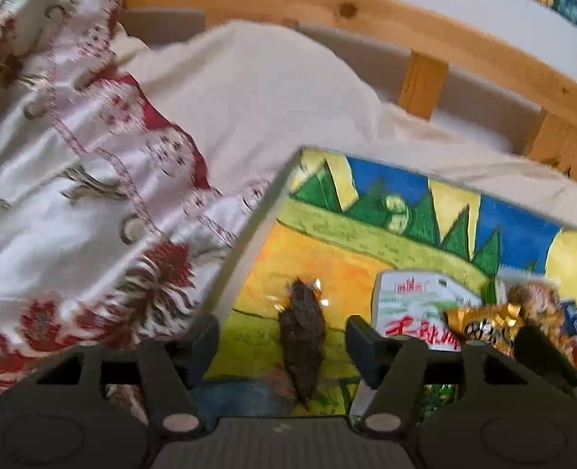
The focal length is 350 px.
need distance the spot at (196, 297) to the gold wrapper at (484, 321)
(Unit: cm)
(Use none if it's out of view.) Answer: 18.5 cm
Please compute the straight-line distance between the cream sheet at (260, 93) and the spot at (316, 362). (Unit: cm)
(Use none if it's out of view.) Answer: 25.8 cm
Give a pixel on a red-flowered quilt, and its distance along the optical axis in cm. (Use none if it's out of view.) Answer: (48, 205), 19.0 cm
